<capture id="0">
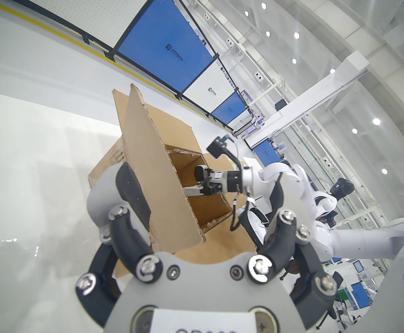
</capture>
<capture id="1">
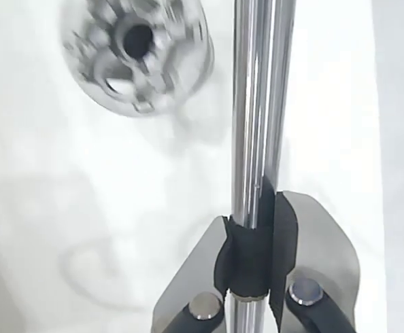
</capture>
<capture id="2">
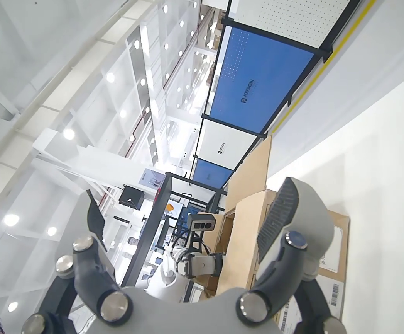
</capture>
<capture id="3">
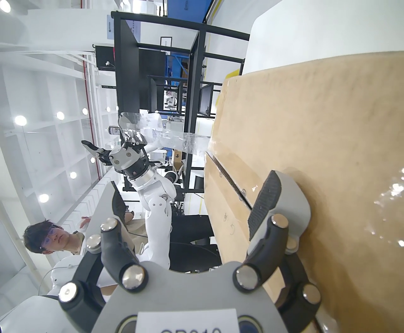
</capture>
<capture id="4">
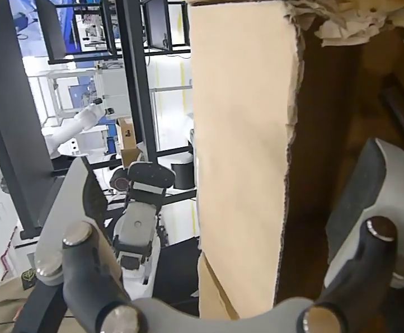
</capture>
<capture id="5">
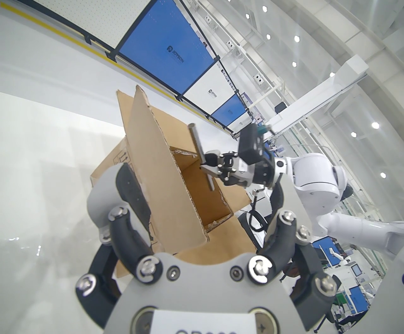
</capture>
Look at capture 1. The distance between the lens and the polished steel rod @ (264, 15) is 8 centimeters.
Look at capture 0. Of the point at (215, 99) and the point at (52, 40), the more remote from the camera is the point at (215, 99).
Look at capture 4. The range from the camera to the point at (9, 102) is 68 centimeters.
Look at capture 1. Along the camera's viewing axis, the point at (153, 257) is 22 centimeters out.
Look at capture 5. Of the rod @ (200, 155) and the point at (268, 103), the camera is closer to the rod @ (200, 155).
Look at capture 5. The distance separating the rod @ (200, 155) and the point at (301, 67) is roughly 809 centimeters.
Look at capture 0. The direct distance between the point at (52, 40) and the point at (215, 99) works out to 312 centimeters.
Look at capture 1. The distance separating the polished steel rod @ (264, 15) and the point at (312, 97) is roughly 10 centimeters.
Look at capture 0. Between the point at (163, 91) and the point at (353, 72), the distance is 644 centimeters.
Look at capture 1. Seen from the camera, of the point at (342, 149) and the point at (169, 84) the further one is the point at (342, 149).
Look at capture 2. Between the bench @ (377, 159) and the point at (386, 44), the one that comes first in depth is the bench @ (377, 159).
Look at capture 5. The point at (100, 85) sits 152 centimeters from the camera.
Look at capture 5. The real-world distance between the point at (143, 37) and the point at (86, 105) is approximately 139 centimeters.
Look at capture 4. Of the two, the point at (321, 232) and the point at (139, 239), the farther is the point at (139, 239).
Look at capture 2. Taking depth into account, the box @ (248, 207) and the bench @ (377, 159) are 23 centimeters apart.
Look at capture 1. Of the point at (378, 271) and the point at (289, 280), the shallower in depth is the point at (289, 280).
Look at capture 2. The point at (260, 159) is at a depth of 40 centimeters.
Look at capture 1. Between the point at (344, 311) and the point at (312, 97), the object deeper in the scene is the point at (312, 97).
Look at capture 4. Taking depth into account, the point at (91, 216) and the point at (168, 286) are 84 centimeters apart.
